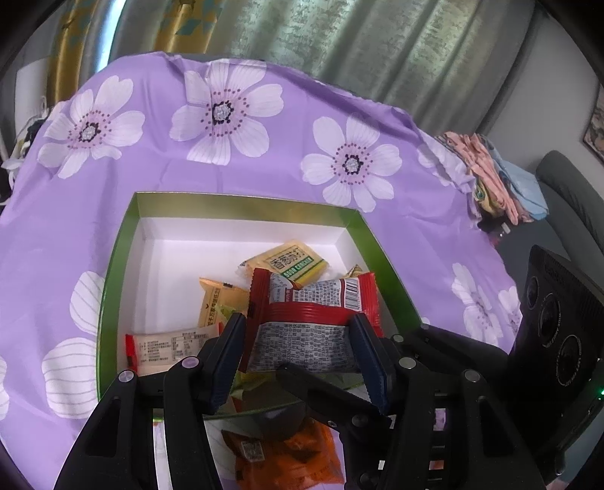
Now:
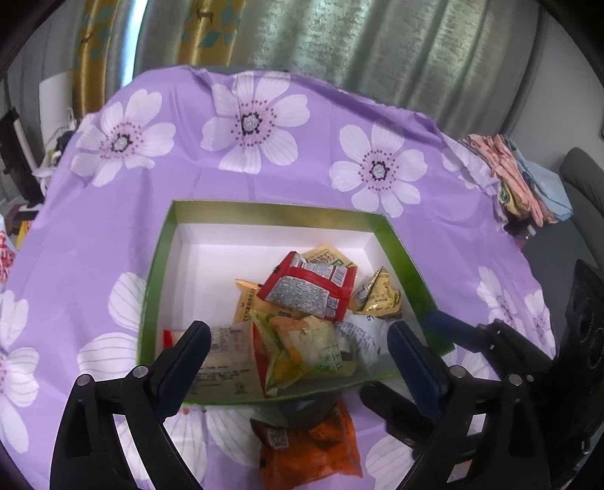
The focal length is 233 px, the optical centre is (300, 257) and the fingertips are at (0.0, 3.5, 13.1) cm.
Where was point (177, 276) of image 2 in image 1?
[139, 274]
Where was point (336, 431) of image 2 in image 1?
[313, 440]
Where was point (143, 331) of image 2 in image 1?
[101, 336]
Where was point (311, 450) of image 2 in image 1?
[289, 462]
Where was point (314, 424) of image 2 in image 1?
[289, 435]
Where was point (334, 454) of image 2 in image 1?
[314, 464]
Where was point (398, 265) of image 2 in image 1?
[372, 263]
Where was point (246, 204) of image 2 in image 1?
[213, 197]
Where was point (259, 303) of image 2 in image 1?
[225, 305]
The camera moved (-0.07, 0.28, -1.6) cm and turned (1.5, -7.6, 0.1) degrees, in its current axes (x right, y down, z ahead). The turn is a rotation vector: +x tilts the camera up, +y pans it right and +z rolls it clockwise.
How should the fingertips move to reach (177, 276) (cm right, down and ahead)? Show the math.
Same point in image 1: (139, 274)
Lens distortion: too large to triangulate
Depth ~ 23.7 cm
Right of the camera ~ -13.9 cm
Down from the camera ~ 2.1 cm
From the fingertips = (right, down, depth) - fingertips = (-13.9, 2.1, 23.7) - (0.0, 3.5, 13.1) = (-13.9, -1.4, 10.6) cm
Between the fingers? no
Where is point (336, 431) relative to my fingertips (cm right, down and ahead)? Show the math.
Same point in image 1: (313, 440)
Lens distortion: too large to triangulate
Depth ~ 13.8 cm
Right of the camera ~ 2.7 cm
Down from the camera ~ 13.0 cm
From the fingertips = (right, down, depth) - fingertips = (2.7, 13.0, 13.8) - (0.0, 3.5, 13.1) = (2.7, 9.5, 0.7) cm
Between the fingers? no
